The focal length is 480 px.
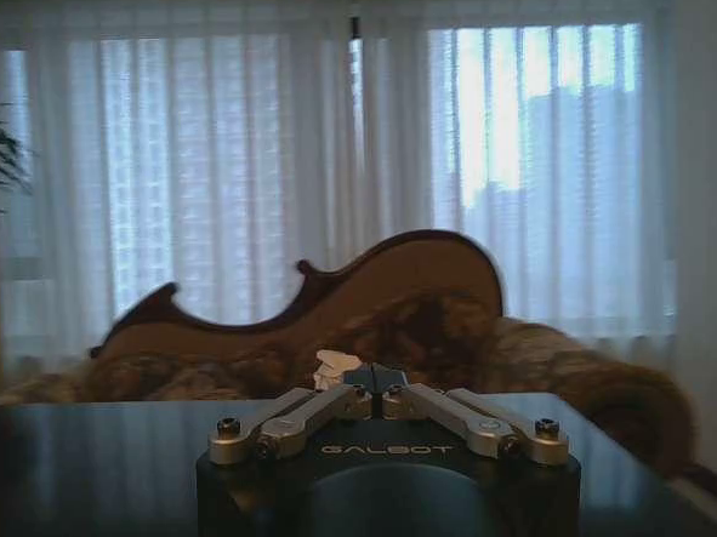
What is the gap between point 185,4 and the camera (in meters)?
2.431

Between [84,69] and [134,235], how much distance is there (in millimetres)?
911

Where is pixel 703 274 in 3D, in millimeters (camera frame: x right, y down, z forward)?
(1360, 24, 1886)

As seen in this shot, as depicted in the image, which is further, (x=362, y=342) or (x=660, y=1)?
(x=660, y=1)

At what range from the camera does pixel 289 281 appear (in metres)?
2.497

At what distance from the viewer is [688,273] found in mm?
1965

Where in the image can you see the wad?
(331, 365)

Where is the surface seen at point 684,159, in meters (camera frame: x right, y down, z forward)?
(1.342, -0.450, 1.963)

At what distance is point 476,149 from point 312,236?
98.1 cm

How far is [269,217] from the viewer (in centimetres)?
249.2

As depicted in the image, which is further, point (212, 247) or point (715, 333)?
point (212, 247)

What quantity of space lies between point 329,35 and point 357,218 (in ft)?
3.180

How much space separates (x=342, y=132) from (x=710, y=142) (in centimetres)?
159.1

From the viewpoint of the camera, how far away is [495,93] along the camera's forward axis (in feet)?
8.235

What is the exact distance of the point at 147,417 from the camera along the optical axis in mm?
616

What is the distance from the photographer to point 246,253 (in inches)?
98.30

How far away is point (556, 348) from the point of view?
131.1 cm

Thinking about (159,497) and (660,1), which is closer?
(159,497)
